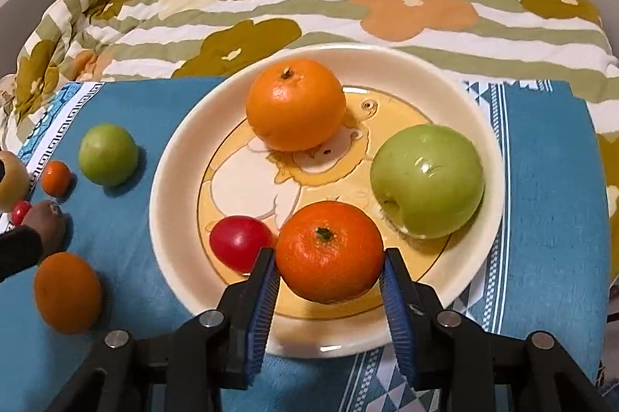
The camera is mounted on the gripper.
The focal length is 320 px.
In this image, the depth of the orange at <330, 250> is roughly 4 in.
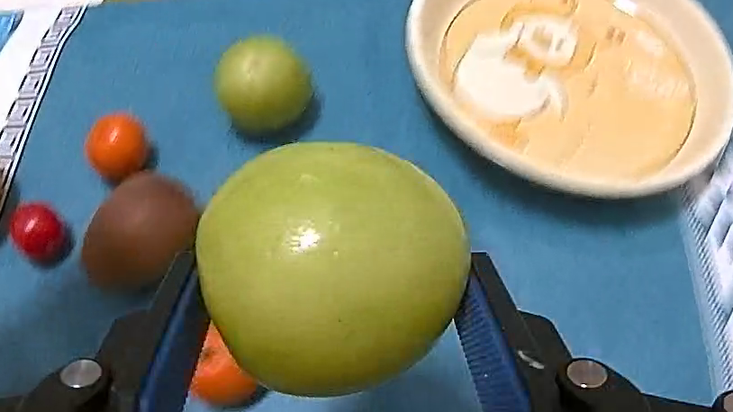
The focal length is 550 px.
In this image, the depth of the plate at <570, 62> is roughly 12 in.
